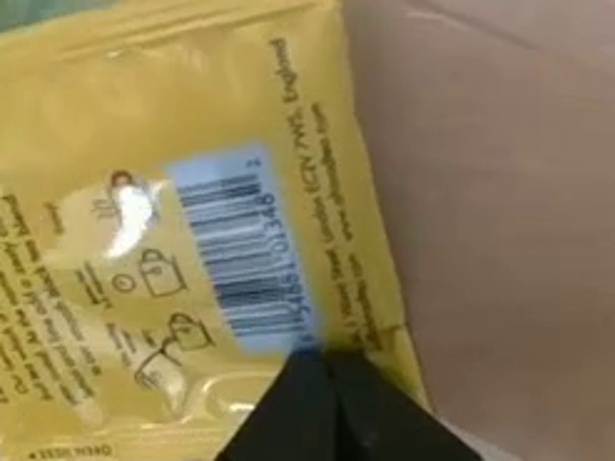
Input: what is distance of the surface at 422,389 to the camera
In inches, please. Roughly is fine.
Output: Roughly 4 in.
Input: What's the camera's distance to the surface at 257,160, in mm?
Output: Roughly 97 mm.
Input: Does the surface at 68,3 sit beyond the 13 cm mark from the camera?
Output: No.
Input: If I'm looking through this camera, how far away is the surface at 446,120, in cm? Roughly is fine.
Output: Roughly 10 cm.
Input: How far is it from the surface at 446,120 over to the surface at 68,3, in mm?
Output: Roughly 49 mm.
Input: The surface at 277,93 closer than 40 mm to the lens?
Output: No.
